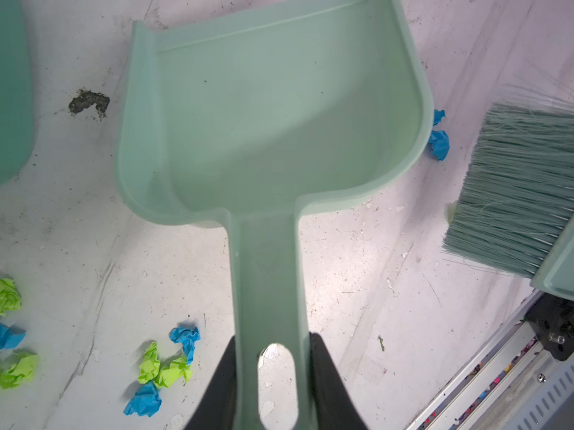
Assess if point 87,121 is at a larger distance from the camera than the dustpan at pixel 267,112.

yes

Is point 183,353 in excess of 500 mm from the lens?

no

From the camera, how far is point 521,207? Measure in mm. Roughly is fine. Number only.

182

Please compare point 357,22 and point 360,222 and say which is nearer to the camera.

point 357,22

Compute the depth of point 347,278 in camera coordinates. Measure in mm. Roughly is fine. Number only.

253

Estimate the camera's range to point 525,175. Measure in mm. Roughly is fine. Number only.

169

